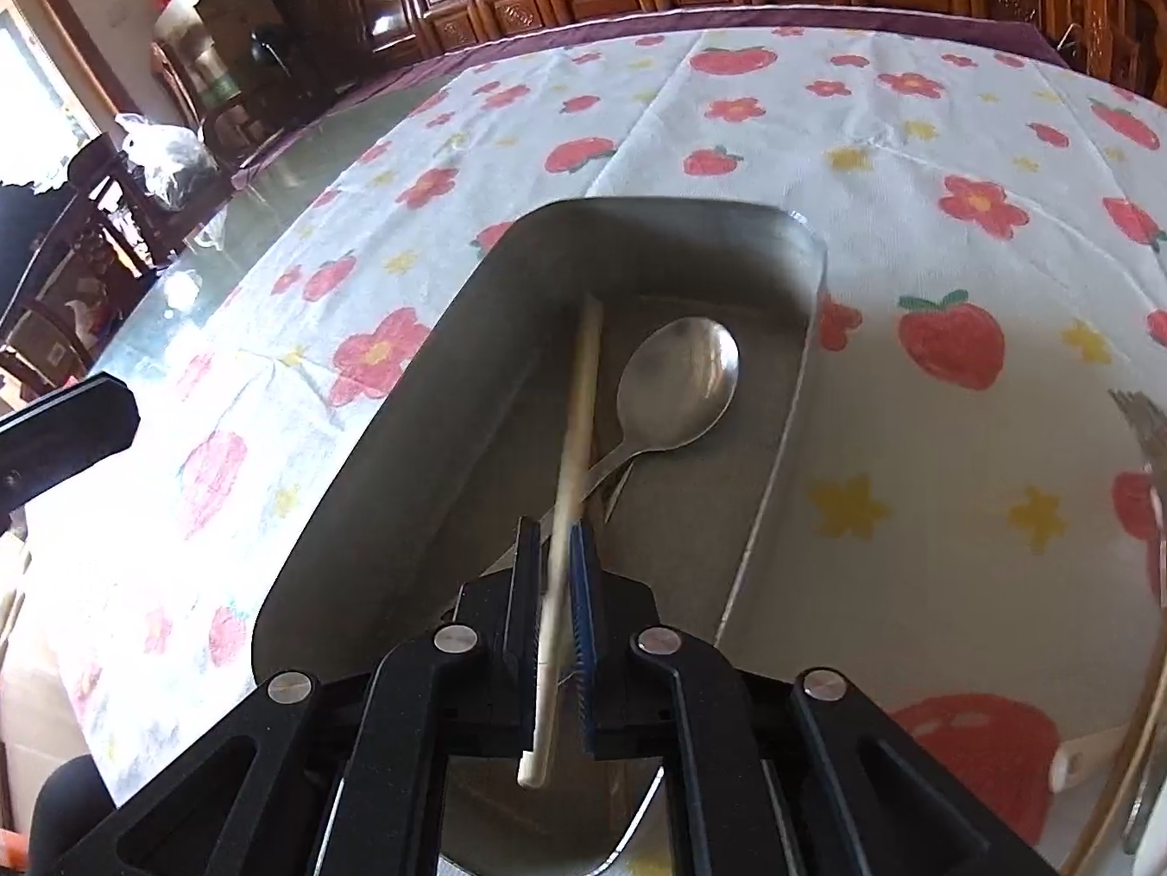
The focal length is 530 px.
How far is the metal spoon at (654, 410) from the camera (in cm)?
18.9
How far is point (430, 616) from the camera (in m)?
0.176
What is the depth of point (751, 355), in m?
0.194
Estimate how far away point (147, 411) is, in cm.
36.9
